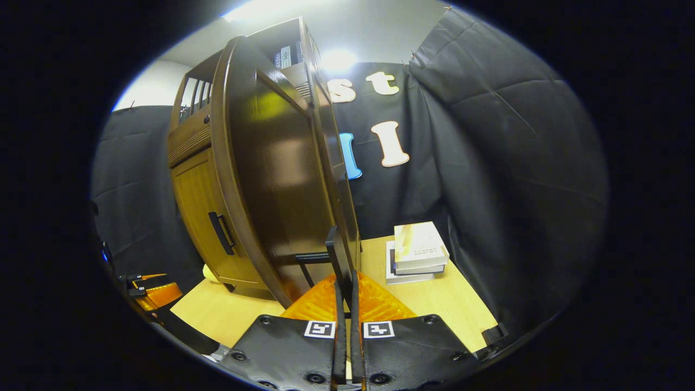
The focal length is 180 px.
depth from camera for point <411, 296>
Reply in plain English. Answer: The distance from the camera to point <411, 296> comes out to 424 millimeters.
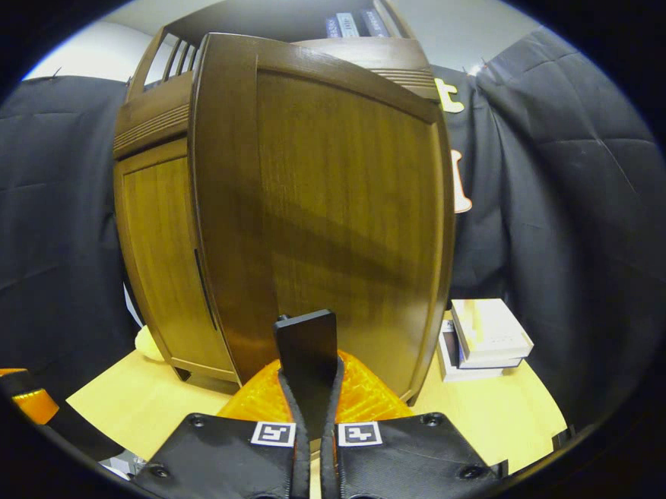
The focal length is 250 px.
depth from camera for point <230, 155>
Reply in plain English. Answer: The distance from the camera to point <230, 155> comes out to 117 millimeters.
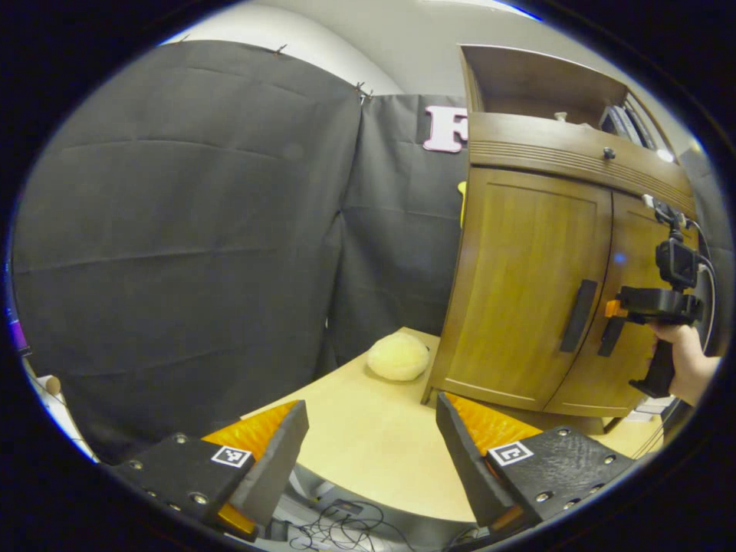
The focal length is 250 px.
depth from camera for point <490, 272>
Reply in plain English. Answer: The distance from the camera to point <490, 272> comes out to 430 millimeters.
